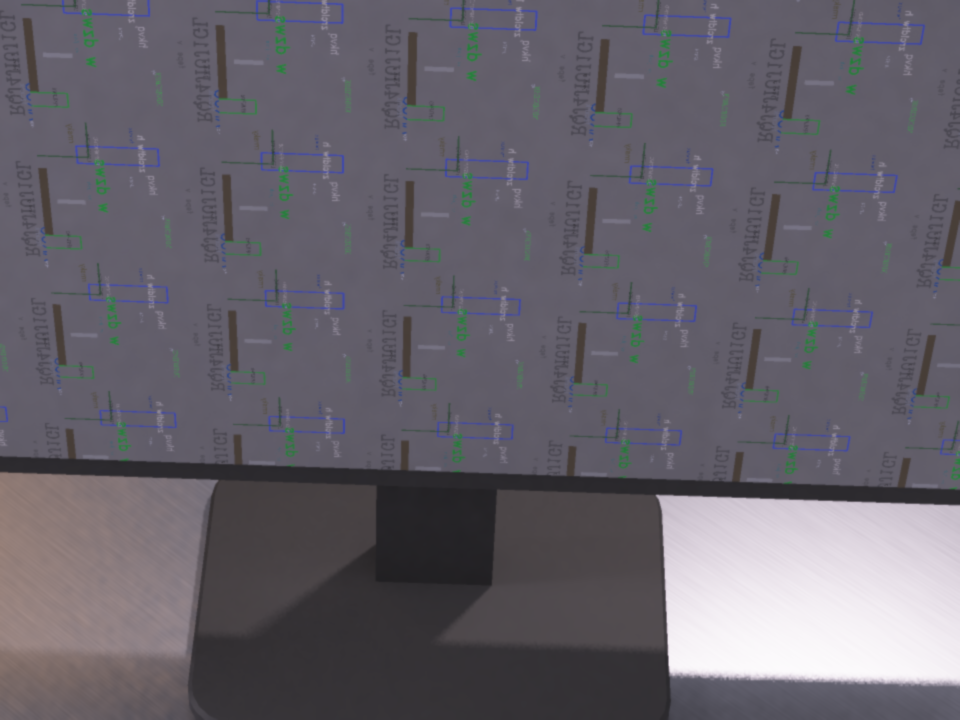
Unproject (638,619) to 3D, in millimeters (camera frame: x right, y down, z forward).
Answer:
(74, 121, 1246)

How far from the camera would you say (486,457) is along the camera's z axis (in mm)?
1185

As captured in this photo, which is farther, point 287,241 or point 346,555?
point 346,555

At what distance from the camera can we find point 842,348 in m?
1.14

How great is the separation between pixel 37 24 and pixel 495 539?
1.239 ft

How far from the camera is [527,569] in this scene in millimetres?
1267

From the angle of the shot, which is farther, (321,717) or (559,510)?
(559,510)

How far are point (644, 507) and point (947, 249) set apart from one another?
25.9cm

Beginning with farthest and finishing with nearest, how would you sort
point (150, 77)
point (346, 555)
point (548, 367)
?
point (346, 555), point (548, 367), point (150, 77)

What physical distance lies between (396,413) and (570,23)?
22.2 centimetres

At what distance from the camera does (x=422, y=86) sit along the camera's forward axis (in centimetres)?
104.4

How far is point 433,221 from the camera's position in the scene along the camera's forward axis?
1091 millimetres

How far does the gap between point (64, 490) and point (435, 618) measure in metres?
0.20

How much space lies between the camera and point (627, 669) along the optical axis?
4.014ft

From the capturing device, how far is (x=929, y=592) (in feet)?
4.19

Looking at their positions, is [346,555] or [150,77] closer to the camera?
[150,77]

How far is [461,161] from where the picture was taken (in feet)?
3.51

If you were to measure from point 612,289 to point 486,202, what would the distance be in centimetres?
7.1

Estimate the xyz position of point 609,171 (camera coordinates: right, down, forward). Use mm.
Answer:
(52, -76, 1072)

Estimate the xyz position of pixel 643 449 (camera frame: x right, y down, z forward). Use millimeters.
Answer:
(72, 40, 1180)

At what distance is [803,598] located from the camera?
1.27m

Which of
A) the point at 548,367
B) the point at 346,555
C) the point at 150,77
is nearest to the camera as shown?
the point at 150,77

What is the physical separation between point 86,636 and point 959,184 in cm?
45.8
